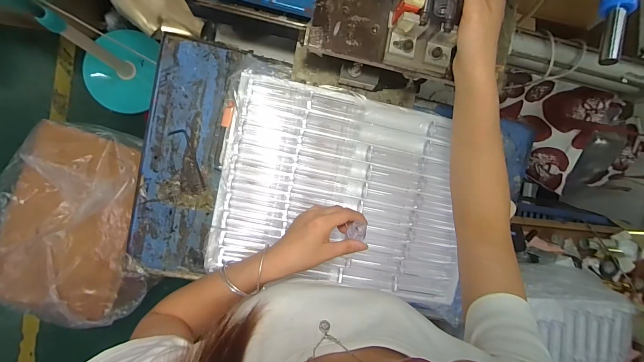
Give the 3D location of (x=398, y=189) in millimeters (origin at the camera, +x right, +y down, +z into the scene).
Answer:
(124, 14, 499)

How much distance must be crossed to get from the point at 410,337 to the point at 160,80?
504mm

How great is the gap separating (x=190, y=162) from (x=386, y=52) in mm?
357

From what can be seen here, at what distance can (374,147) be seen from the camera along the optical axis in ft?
1.598

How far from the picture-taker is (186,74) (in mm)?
503

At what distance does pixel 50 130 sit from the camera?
0.737 metres

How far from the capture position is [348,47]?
372mm

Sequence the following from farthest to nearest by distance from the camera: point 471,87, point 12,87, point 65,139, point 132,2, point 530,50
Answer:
point 12,87, point 65,139, point 132,2, point 530,50, point 471,87

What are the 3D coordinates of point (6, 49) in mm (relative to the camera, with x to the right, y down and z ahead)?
(-1038, -433, 1018)

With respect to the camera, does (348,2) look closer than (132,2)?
Yes

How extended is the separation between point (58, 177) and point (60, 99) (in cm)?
49.1

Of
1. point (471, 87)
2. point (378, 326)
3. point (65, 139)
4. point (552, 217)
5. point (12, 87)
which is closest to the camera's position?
point (378, 326)

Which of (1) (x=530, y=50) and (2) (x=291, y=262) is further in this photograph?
(1) (x=530, y=50)

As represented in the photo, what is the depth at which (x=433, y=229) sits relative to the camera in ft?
1.638

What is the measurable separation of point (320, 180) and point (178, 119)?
0.256 m

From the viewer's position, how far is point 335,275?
516mm

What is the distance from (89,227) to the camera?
0.738 metres

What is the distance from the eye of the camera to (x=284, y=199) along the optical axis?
473 mm

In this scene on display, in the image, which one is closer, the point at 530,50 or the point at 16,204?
the point at 530,50

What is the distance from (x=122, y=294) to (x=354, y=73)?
2.635 ft

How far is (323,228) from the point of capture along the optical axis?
0.376 meters

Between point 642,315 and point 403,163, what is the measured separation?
658 mm

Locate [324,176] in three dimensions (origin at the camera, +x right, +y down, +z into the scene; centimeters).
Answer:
(0.4, -0.7, 48.3)
